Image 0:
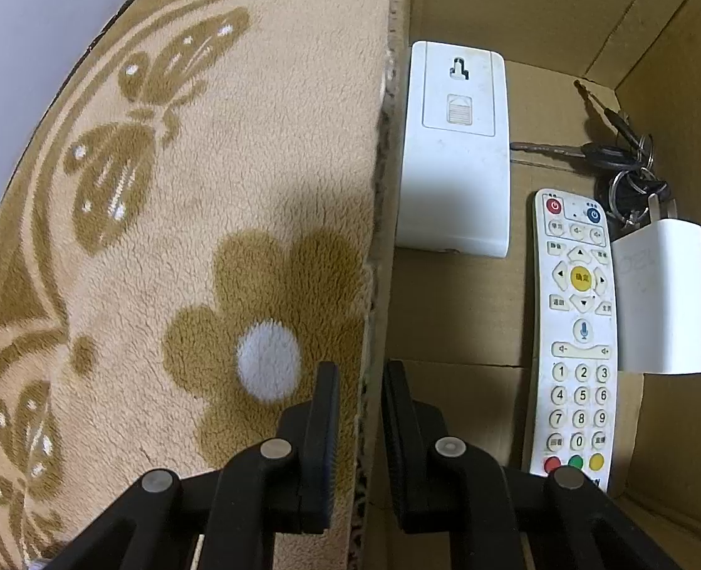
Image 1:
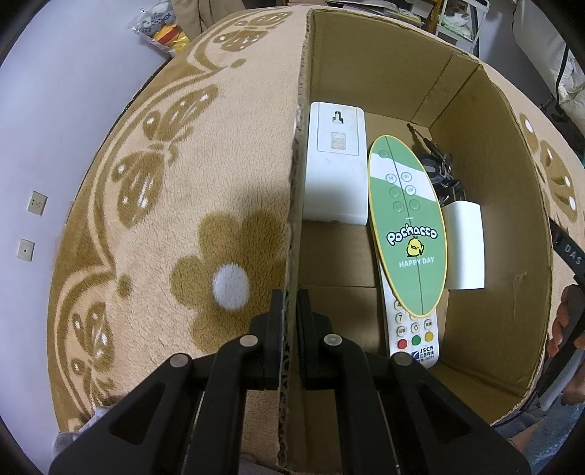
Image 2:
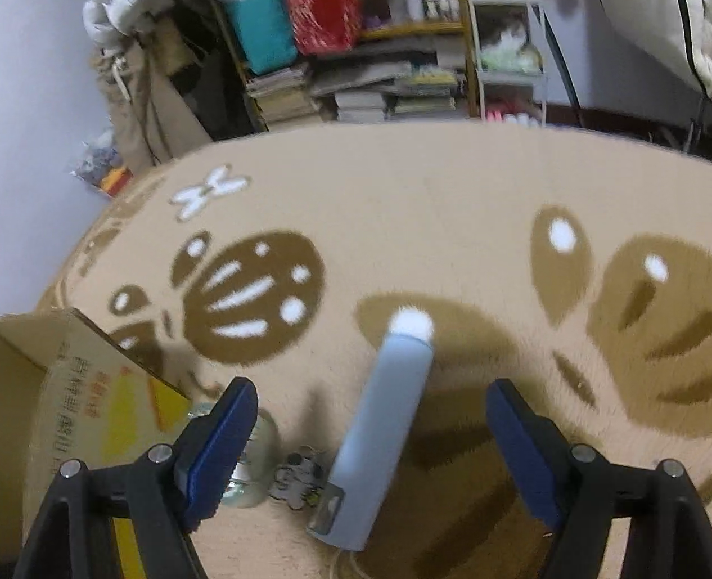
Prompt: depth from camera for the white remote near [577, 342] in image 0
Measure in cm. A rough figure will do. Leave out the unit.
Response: 14

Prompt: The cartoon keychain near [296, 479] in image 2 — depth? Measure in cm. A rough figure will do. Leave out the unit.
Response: 15

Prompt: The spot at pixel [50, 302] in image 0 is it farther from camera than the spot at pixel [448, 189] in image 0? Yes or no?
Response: Yes.

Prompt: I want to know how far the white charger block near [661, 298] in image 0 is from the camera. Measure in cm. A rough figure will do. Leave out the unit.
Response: 12

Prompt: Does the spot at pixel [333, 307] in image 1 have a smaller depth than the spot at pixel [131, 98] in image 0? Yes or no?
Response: Yes.

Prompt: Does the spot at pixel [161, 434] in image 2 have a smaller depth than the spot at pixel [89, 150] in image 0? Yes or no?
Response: Yes.

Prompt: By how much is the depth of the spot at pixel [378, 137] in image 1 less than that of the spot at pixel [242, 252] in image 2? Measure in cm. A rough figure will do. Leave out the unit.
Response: 10

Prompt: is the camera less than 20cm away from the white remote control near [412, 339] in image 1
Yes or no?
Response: Yes.

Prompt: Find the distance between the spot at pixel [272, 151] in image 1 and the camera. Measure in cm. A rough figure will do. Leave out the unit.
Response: 19

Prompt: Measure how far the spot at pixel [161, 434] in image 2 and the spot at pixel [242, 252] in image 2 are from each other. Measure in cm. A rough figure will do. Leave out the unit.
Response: 15

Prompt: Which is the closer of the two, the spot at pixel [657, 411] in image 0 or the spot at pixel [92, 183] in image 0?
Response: spot at pixel [657, 411] in image 0

